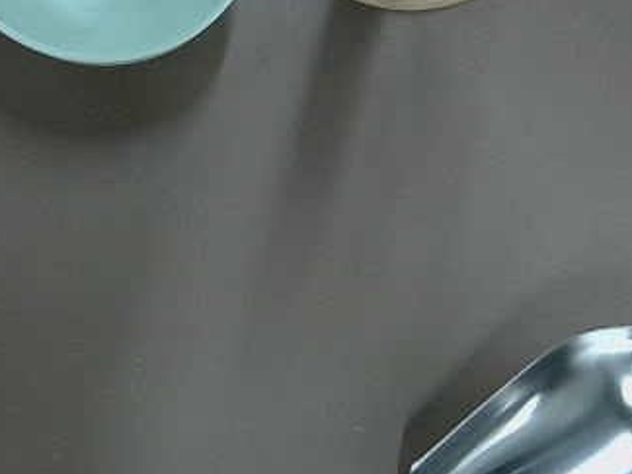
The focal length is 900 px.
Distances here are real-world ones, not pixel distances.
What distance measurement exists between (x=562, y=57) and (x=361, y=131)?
0.107 meters

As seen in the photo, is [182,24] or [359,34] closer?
[182,24]

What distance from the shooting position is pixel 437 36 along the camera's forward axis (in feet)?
1.431

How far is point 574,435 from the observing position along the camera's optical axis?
1.339ft

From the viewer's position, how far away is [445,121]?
17.07 inches

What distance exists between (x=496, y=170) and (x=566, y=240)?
4.7 cm

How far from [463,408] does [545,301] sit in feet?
0.210

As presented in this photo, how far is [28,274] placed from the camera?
1.314 feet

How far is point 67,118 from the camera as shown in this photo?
16.06 inches

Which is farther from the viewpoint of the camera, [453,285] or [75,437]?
[453,285]

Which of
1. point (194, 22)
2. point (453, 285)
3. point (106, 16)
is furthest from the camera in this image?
point (453, 285)

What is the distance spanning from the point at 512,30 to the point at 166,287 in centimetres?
20.8

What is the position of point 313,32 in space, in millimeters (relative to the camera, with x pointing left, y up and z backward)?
(1, 98, -427)

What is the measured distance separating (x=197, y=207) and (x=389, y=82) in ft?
0.359

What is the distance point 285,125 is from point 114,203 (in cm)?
8.8

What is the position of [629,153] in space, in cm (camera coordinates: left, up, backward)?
(-15.2, 4.1, -44.5)

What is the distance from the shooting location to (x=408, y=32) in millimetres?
434

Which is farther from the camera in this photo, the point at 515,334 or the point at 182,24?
the point at 515,334

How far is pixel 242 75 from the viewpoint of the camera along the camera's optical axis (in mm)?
421

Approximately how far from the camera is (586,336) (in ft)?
1.340

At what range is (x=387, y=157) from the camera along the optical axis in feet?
1.405

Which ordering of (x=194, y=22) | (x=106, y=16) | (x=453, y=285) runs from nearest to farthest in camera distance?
(x=194, y=22), (x=106, y=16), (x=453, y=285)

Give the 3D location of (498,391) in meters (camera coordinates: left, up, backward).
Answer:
(-0.080, -0.068, -0.405)
